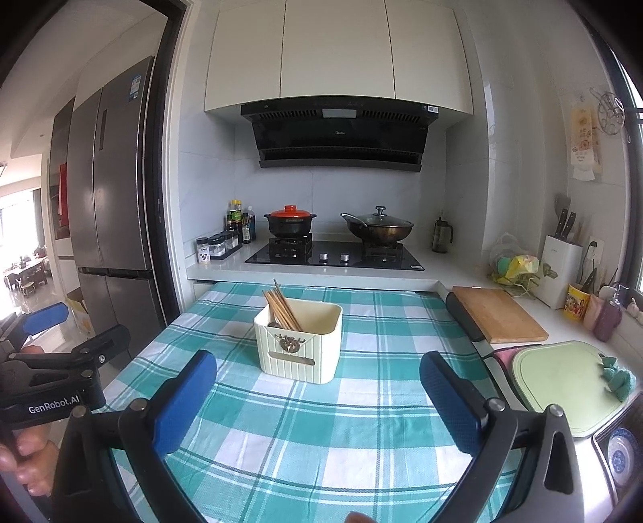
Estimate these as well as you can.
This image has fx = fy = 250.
- depth at the spot at pixel (436, 441): 12.5in.
- est. distance the spot at pixel (356, 93) to the spot at pixel (436, 441): 46.4in.
- larger camera distance the spot at pixel (356, 93) or the spot at pixel (333, 134): The spot at pixel (333, 134).
- the spot at pixel (213, 147) distance to camera: 42.4in.
- the spot at pixel (396, 316) z-depth: 28.7in.
- the spot at pixel (500, 381) vs the spot at pixel (426, 122) closest: The spot at pixel (500, 381).
